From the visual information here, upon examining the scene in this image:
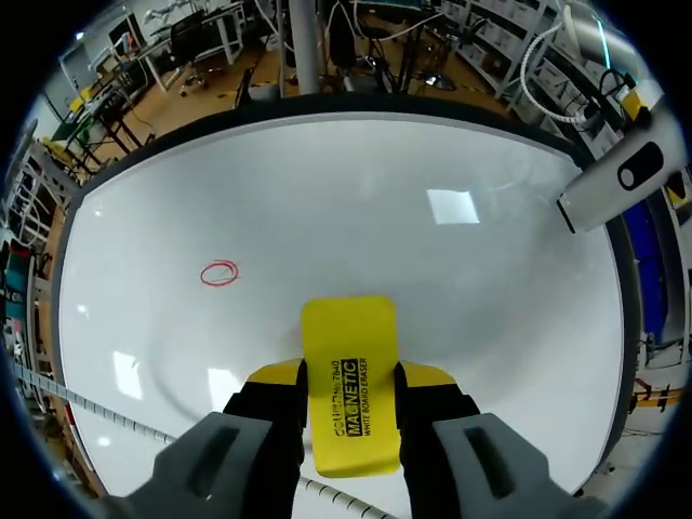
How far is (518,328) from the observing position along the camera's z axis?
14.2cm

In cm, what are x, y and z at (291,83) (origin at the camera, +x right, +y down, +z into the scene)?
(-43.2, -129.6, 121.6)

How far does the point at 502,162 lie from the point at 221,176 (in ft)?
0.919

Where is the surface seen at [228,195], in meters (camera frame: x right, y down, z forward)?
(-0.102, -0.057, 0.163)

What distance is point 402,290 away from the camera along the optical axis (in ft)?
0.483

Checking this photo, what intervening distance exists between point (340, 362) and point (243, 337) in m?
0.076

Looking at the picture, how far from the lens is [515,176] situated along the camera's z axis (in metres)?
0.184

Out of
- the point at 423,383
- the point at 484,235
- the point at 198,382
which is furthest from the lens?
the point at 484,235

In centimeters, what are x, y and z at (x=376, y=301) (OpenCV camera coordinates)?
(1.2, 1.7, 10.7)

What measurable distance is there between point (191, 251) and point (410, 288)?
168 mm

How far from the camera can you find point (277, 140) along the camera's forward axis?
181 millimetres

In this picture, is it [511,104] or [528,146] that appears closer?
[528,146]

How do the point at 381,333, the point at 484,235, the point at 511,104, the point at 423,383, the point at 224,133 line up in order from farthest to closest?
1. the point at 511,104
2. the point at 224,133
3. the point at 484,235
4. the point at 381,333
5. the point at 423,383

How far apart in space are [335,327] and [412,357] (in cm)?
6.5

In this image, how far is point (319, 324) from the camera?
0.103 meters

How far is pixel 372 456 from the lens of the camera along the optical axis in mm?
82

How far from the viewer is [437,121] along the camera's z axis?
7.80 inches

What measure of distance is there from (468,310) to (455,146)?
0.517 feet

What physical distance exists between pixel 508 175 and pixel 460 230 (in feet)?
0.348

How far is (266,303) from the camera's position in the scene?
141mm

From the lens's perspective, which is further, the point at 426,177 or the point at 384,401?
the point at 426,177

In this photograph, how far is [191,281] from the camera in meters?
0.142

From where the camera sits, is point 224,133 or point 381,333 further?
point 224,133
